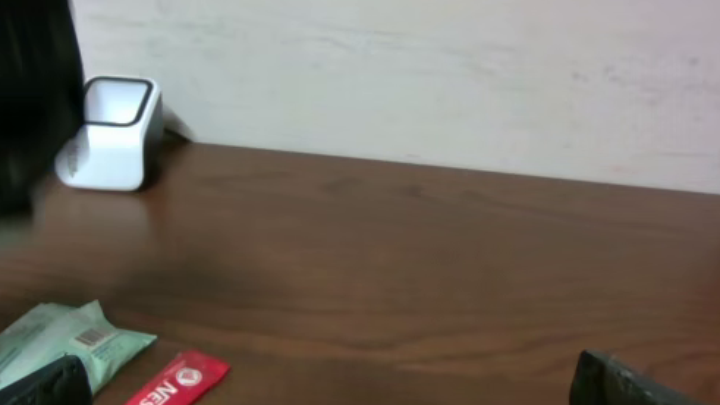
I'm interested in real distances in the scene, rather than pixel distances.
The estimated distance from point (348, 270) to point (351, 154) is 23 cm.
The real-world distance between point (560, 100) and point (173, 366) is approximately 50 cm.
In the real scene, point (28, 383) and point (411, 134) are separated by 54 cm, point to point.
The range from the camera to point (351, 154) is 60 cm.
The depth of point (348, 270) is 41 cm.
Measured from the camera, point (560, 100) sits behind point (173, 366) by 29 cm.
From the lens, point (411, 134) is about 59 cm away.
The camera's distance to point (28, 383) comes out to 8 cm.
